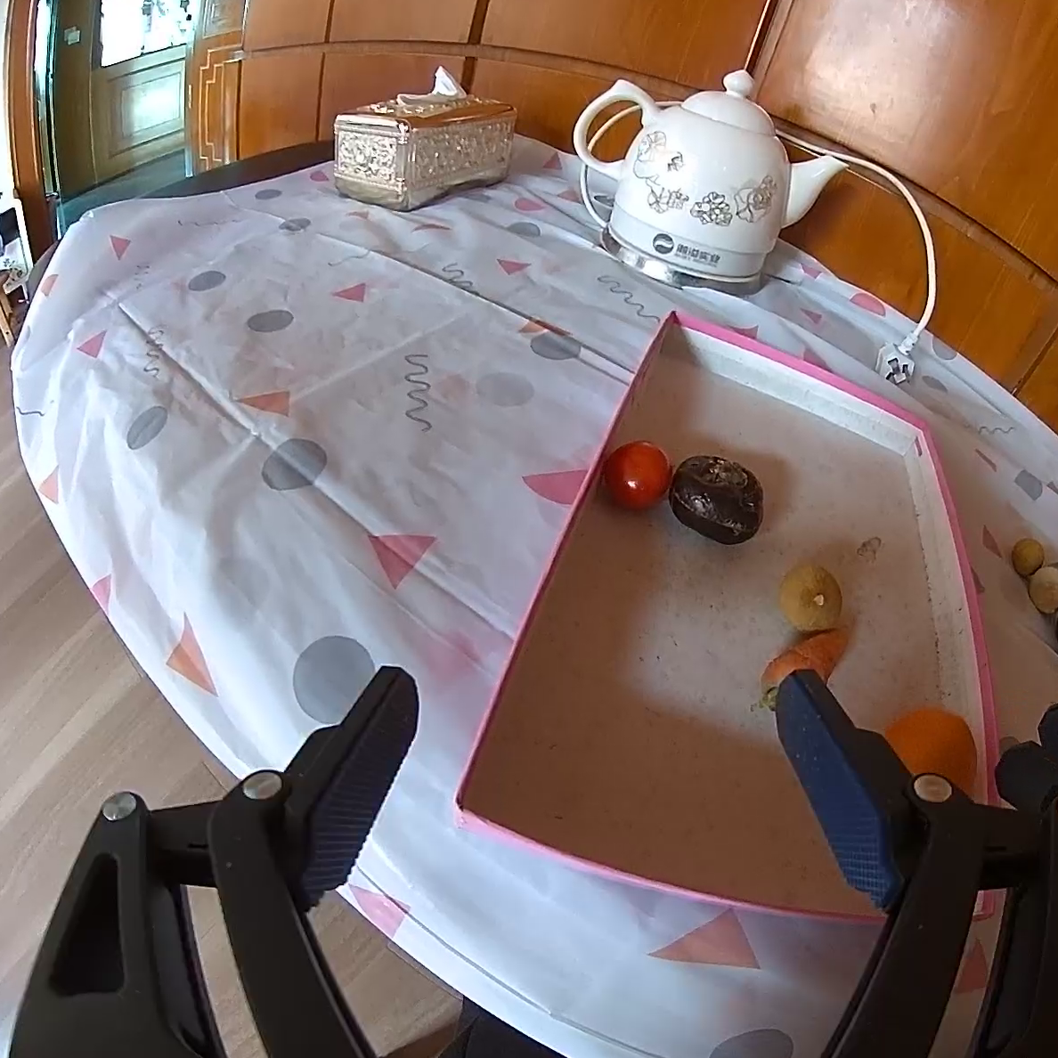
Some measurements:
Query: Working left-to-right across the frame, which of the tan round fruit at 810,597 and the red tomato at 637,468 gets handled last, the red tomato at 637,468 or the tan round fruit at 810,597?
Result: the tan round fruit
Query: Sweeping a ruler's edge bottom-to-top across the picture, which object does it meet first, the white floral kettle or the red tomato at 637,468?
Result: the red tomato
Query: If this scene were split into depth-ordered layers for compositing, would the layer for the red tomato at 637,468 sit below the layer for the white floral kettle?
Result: no
